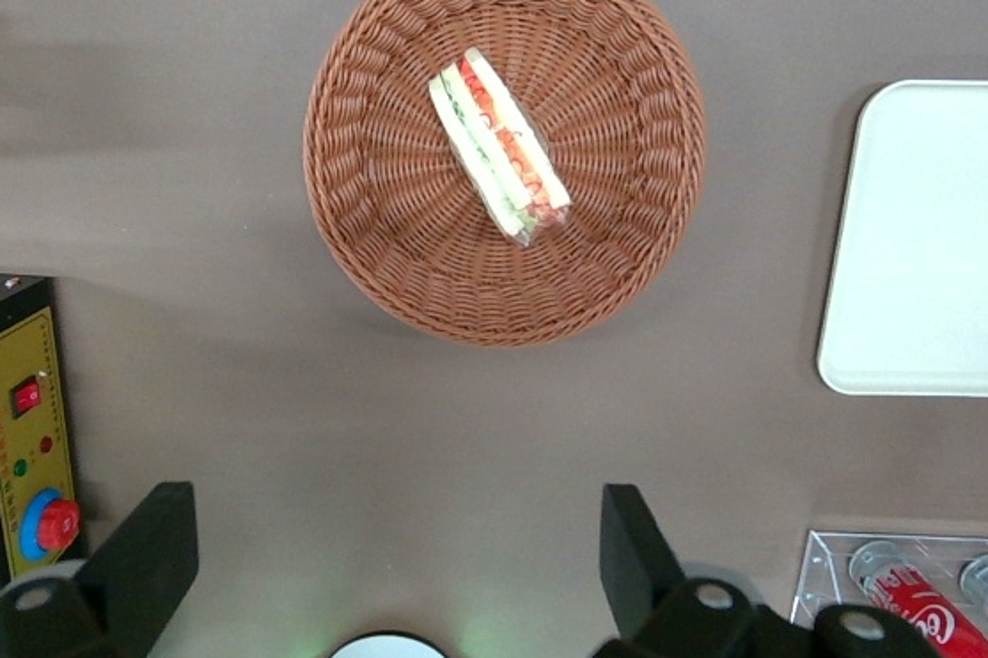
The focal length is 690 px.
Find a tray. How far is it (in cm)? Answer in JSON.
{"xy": [930, 247], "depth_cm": 56.8}
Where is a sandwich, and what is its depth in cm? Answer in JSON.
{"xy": [499, 146], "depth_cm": 45.8}
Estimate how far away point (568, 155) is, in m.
0.540
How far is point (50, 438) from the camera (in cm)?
59.7
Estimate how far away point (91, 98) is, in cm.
55.1
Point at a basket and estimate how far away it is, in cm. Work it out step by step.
Location: (371, 219)
Edges: (304, 145), (705, 145)
Apparent size = 705 - 304 = 401 px
Real size ≈ 29.0 cm
Depth = focal length * real size / apparent size = 690 * 29.0 / 401 = 49.9 cm
